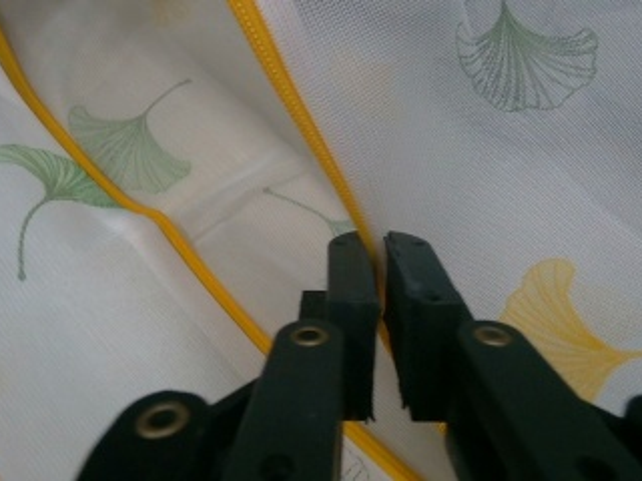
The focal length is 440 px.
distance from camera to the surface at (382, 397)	13 cm
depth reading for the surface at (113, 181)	18 cm
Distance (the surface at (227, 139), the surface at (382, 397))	12 cm
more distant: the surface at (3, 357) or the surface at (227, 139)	The surface at (227, 139)
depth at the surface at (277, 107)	20 cm
